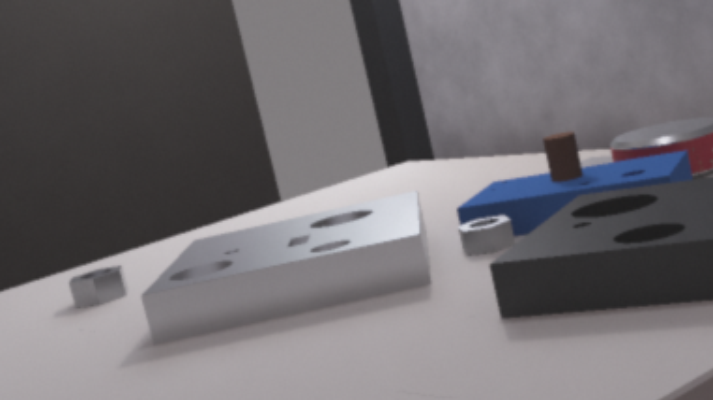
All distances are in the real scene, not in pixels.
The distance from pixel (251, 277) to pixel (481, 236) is 15.1 cm.
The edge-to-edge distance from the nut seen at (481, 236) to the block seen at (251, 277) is 2.3 cm.
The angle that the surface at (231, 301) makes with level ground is 90 degrees.
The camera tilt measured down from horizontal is 8 degrees.
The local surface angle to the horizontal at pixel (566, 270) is 90 degrees.
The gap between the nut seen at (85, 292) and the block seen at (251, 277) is 6.1 cm.
